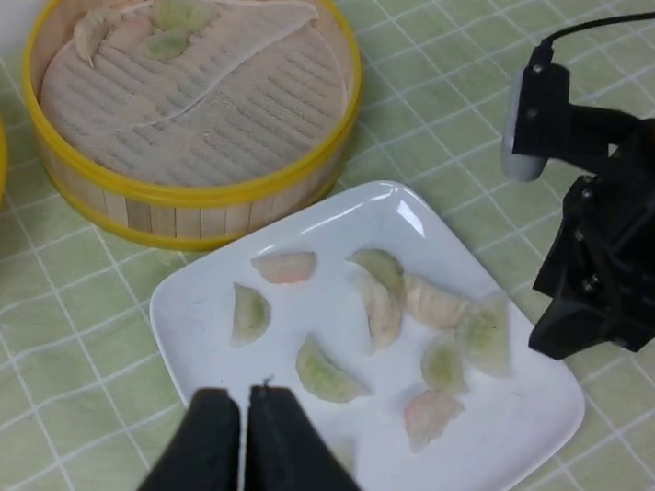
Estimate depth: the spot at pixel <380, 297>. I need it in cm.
58.2

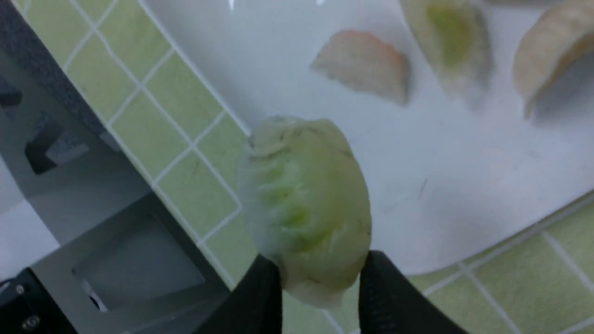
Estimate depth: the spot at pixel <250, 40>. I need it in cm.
21.4

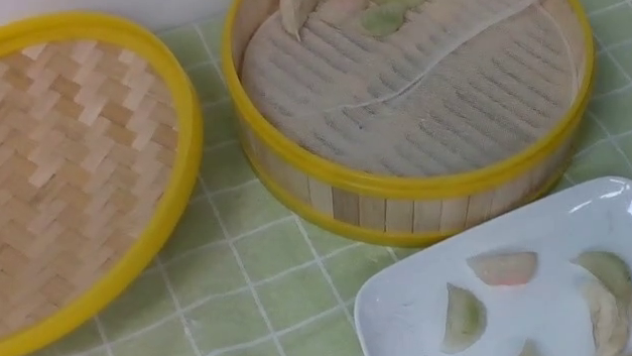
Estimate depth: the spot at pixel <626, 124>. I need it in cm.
67.0

